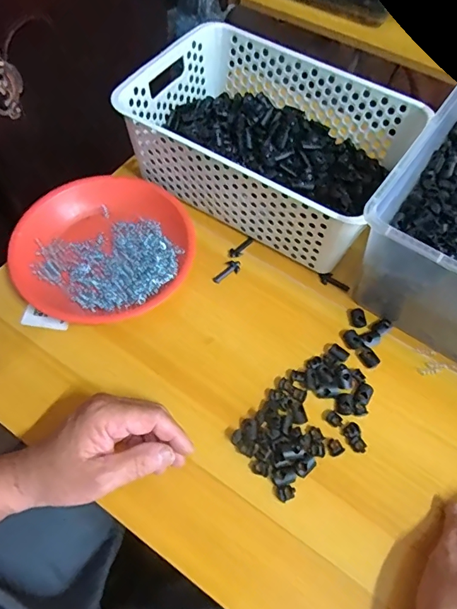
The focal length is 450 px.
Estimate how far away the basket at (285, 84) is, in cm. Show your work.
Edge pixels: (112, 92), (366, 227)
Physical size ≈ 33.9 cm
Size in pixels = √((366 - 112)² + (227 - 92)²) = 288 px
Depth = focal length · physical size / size in pixels = 450 · 33.9 / 288 = 53.0 cm
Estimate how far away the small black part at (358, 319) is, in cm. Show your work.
Edge pixels: (357, 307), (357, 328)
Physical size ≈ 2.3 cm
Size in pixels = 328 - 307 = 21 px
Depth = focal length · physical size / size in pixels = 450 · 2.3 / 21 = 49.3 cm
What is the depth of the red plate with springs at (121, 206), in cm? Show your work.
Edge pixels: (8, 247), (195, 247)
Physical size ≈ 20.9 cm
Size in pixels = 195 - 8 = 187 px
Depth = focal length · physical size / size in pixels = 450 · 20.9 / 187 = 50.3 cm
